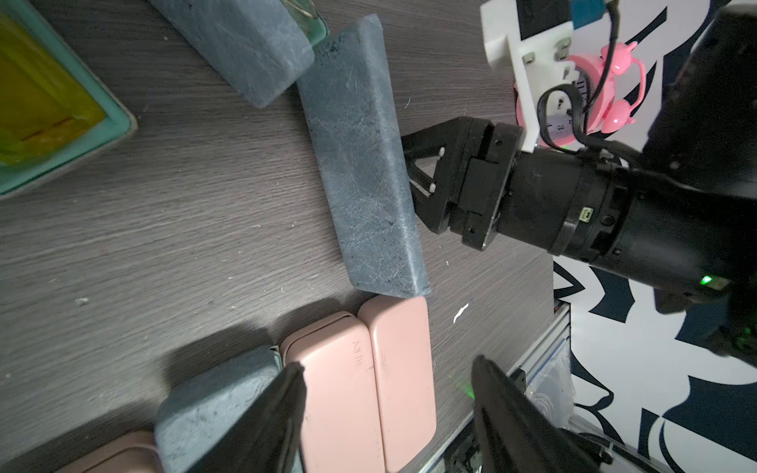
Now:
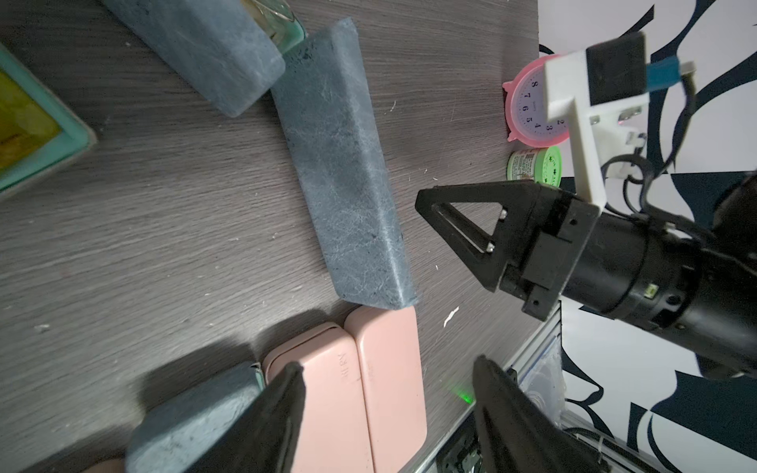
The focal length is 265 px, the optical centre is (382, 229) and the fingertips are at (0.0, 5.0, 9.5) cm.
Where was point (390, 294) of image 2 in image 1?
[404, 282]
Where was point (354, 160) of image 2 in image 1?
[375, 149]
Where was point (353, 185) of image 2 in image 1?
[372, 173]
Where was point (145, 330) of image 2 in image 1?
[173, 309]
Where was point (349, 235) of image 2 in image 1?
[366, 223]
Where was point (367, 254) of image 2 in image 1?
[383, 241]
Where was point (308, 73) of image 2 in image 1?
[334, 66]
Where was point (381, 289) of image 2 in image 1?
[396, 277]
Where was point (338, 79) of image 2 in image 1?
[363, 71]
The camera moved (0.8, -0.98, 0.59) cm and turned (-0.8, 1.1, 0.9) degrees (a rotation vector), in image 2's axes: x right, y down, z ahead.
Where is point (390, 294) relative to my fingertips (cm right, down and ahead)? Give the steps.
Same point in image 1: (404, 282)
Lens distortion: small
Without the rotation = (404, 282) rotated by (0.8, -1.1, -0.9) degrees = (400, 278)
Disparity in y = 278 - 294 = -16 px
Pixels from centre = 278 - 229 = 49 px
Depth = (focal length × move down - pixels from centre × move ahead) / disparity = (265 × (-0.98) - 49 × 0.59) / (-16) = (-259.7 - 28.91) / (-16) = -288.61 / (-16) = 18.0 cm
Right of the camera ≈ 0.5 cm
Down from the camera ≈ 4.2 cm
Offset = (right, down, depth) - fingertips = (0.5, 4.2, 18.0) - (0.0, 5.0, 9.5) = (0.5, -0.8, 8.5) cm
Would closing now pinch that exact spot? no
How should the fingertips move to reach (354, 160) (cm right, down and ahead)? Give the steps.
Same point in image 1: (375, 149)
Lens distortion: small
Without the rotation = (375, 149) rotated by (0.8, -1.1, -0.9) degrees = (369, 145)
Disparity in x = 369 - 354 = 15 px
Pixels from centre = 369 - 382 = -13 px
Depth = (focal length × move right - pixels from centre × move ahead) / disparity = (265 × 0.8 - (-13) × 0.59) / 15 = (212 - (-7.67)) / 15 = 219.67 / 15 = 14.6 cm
Right of the camera ≈ -1.5 cm
Down from the camera ≈ -3.6 cm
Offset = (right, down, depth) - fingertips = (-1.5, -3.6, 14.6) - (0.0, 5.0, 9.5) = (-1.5, -8.6, 5.1) cm
Would closing now pinch that exact spot? no
